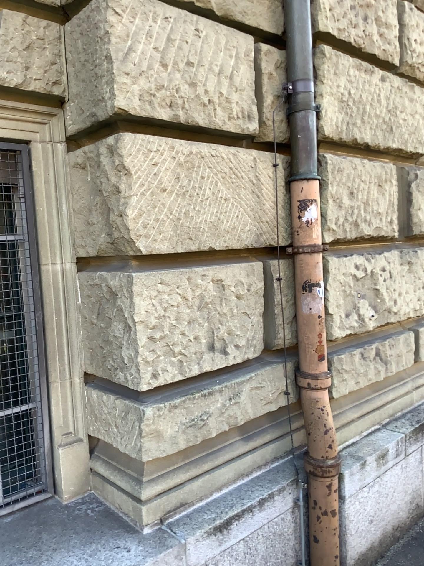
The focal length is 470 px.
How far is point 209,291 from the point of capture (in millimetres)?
1962

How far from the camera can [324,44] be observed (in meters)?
2.28

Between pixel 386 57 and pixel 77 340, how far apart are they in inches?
91.6

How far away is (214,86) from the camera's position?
6.42 ft

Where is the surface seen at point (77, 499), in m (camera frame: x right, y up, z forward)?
(-0.58, -0.96, 2.01)

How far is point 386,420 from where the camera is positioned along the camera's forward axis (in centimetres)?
263

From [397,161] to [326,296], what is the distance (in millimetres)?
1091

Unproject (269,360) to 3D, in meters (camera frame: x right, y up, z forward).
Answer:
(0.28, -0.40, 2.22)

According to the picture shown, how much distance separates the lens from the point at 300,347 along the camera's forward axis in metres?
2.26

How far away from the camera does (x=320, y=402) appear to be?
218 cm

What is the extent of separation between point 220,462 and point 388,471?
101 centimetres

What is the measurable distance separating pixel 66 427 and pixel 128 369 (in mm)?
500

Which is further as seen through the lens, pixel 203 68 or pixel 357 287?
pixel 357 287

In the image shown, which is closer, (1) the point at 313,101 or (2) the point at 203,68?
(2) the point at 203,68

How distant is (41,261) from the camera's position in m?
2.00

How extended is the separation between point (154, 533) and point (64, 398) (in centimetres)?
67

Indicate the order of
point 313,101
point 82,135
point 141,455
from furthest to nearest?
1. point 313,101
2. point 82,135
3. point 141,455

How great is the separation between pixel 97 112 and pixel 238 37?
745mm

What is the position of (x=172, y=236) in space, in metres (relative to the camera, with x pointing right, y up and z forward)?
(-0.15, 0.16, 1.83)

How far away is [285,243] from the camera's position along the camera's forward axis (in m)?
2.30

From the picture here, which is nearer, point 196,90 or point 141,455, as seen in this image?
point 141,455

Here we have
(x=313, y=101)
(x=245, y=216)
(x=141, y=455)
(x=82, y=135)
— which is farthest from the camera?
(x=313, y=101)

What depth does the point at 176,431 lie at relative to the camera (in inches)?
71.7
